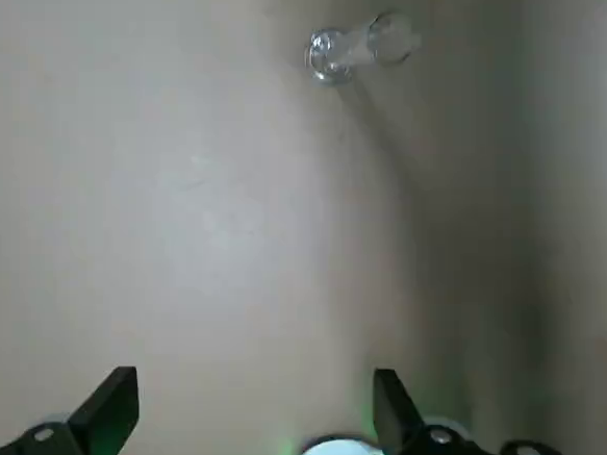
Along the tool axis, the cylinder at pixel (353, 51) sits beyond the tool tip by 34cm.
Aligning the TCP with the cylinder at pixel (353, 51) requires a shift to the right.
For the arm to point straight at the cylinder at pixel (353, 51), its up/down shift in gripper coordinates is 23cm up.
